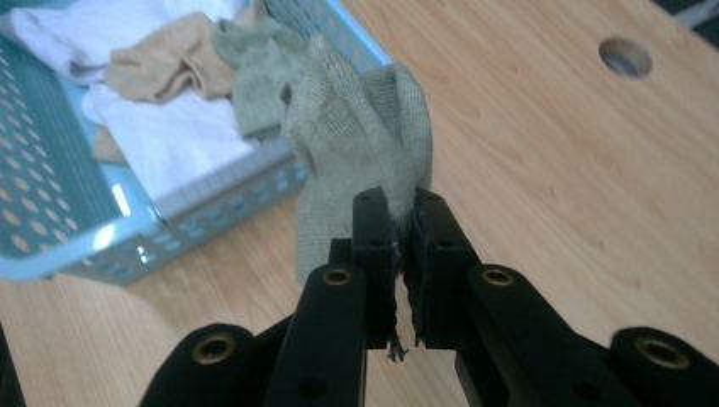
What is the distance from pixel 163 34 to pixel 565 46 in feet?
1.142

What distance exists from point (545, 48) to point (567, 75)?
34 mm

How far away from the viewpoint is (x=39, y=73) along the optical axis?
286 mm

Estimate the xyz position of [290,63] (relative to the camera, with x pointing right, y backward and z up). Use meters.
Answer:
(-0.048, -0.264, 0.101)

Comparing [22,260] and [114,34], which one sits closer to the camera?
[22,260]

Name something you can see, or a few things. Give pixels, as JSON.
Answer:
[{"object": "green sock", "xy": [360, 144]}]

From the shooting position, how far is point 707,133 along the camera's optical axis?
0.310m

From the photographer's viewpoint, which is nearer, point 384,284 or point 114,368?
point 384,284

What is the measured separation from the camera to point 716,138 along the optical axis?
308mm

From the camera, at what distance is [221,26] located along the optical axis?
0.248 metres

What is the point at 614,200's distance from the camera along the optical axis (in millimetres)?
278

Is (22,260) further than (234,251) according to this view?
No

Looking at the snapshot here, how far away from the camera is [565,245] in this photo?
0.262 meters

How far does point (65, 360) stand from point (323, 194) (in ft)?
0.663

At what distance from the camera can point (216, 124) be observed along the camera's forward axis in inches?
10.11

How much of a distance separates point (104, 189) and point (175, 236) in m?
0.086

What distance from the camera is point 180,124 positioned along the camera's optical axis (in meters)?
0.249

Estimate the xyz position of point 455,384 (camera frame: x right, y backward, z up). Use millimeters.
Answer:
(59, -221, -109)
